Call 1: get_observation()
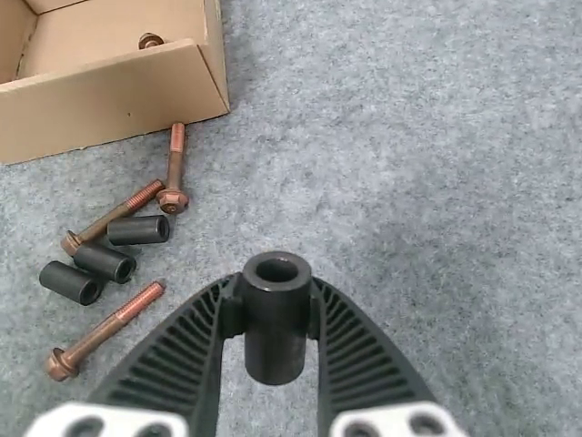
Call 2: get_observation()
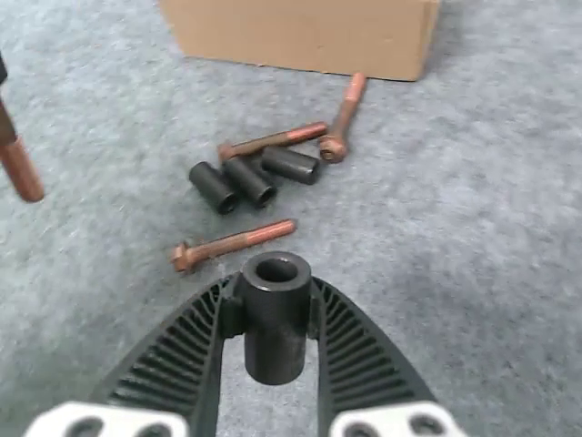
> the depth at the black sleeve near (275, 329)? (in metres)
0.117
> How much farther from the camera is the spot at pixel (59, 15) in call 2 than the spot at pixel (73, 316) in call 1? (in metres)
0.123
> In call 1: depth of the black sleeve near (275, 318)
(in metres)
0.113
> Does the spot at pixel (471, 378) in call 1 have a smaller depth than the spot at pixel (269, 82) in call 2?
yes
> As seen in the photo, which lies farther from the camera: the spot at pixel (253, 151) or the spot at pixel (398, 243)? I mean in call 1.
spot at pixel (253, 151)
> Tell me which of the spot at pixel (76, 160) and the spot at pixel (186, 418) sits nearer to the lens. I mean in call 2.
spot at pixel (186, 418)
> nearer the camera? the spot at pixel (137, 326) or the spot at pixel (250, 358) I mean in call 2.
spot at pixel (250, 358)
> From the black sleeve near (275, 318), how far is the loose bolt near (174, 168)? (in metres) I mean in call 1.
0.198
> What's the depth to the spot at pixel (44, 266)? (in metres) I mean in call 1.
0.277
